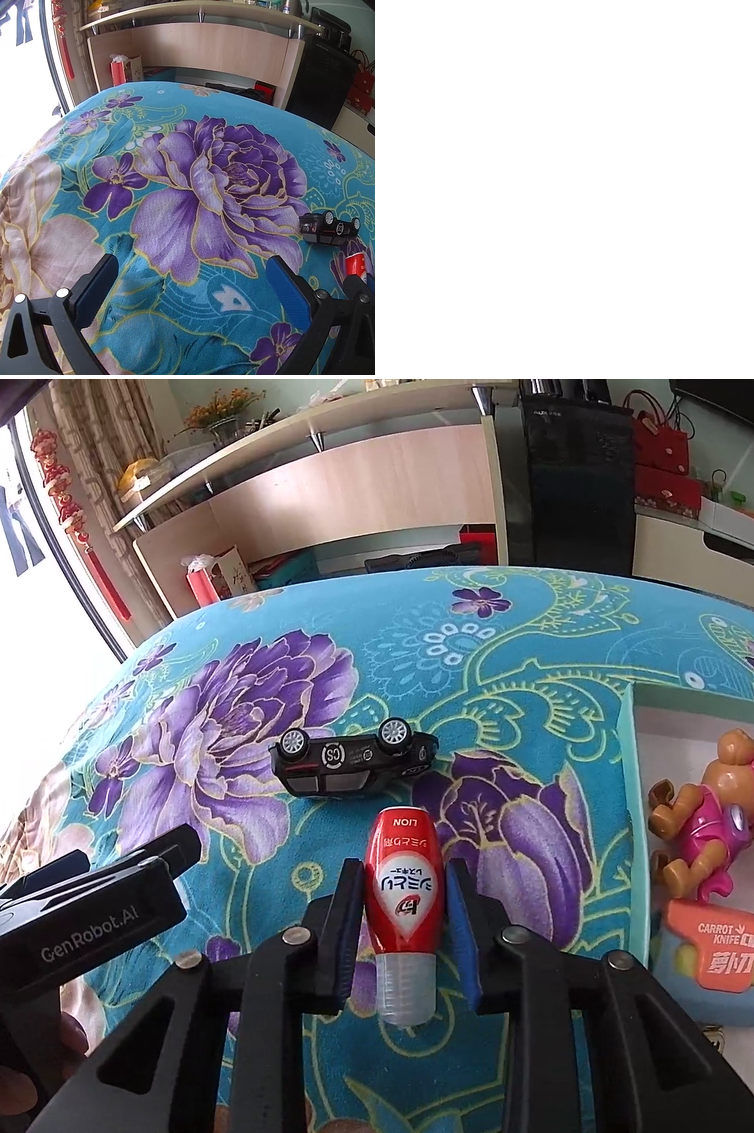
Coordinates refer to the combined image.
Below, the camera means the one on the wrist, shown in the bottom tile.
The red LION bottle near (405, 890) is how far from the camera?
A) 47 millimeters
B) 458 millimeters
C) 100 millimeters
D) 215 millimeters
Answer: C)
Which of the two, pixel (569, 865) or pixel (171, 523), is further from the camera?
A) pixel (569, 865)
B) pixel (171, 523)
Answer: B)
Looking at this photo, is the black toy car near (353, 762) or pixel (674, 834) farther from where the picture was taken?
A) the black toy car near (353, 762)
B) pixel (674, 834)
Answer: A)
